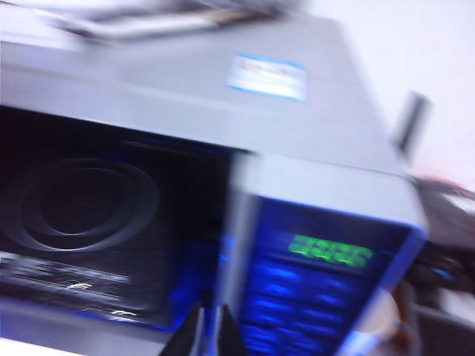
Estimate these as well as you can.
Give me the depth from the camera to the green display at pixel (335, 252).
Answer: The distance from the camera to the green display at pixel (335, 252) is 155 millimetres.
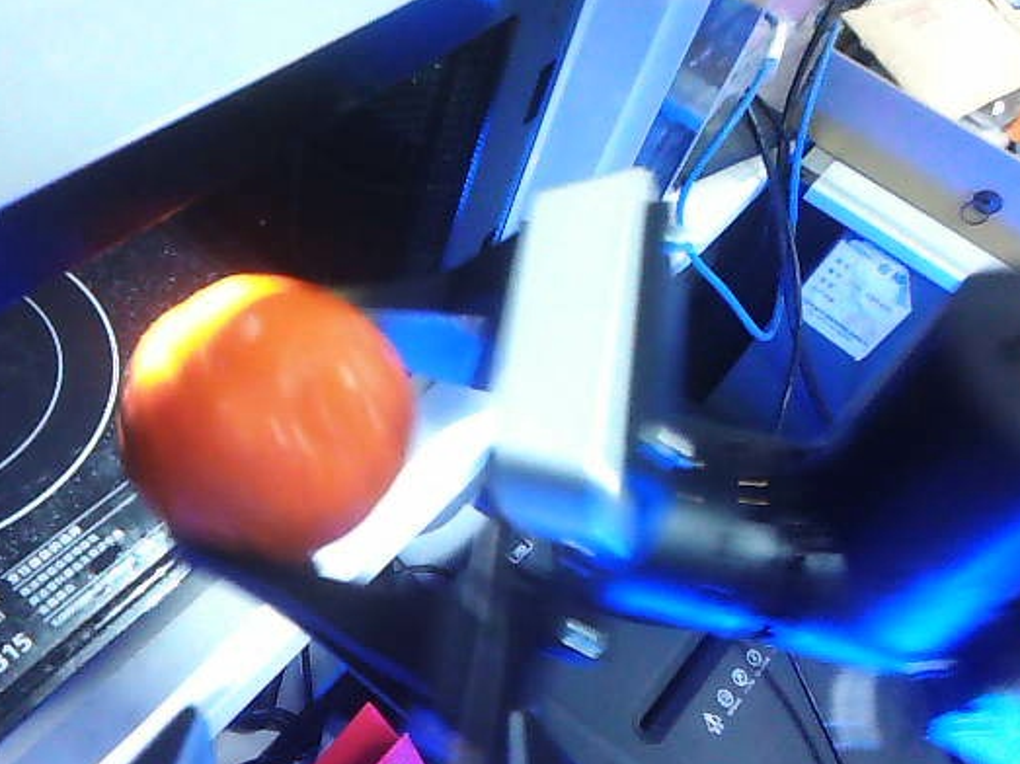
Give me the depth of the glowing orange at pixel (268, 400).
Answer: The distance from the camera to the glowing orange at pixel (268, 400) is 211 millimetres.
